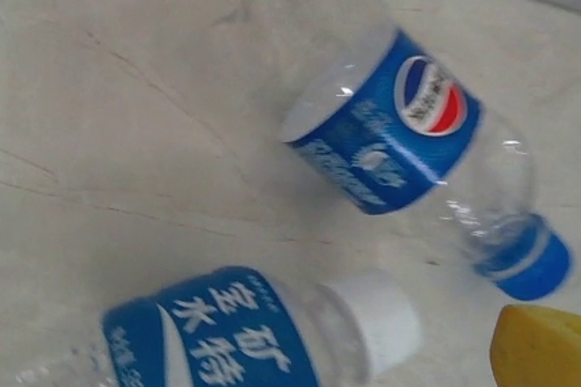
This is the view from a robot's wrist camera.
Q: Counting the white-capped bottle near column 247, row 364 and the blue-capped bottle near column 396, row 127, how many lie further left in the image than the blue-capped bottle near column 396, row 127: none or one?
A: One.
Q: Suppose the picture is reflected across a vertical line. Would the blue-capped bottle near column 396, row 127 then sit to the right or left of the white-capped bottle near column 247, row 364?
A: Left.
